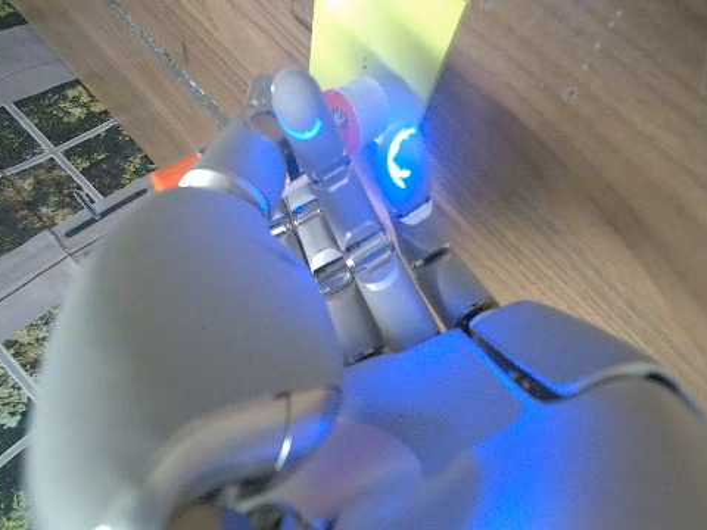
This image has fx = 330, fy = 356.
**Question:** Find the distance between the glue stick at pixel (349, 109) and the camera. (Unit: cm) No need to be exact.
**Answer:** 14 centimeters

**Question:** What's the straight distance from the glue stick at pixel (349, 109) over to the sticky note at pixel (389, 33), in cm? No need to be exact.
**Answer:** 5 centimeters

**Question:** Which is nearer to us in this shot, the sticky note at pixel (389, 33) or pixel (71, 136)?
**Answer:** The sticky note at pixel (389, 33)

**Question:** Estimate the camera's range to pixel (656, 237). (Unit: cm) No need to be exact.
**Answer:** 13 centimeters

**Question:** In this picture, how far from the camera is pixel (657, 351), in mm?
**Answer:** 153 millimeters

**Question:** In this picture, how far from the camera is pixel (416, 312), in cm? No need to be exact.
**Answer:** 10 centimeters

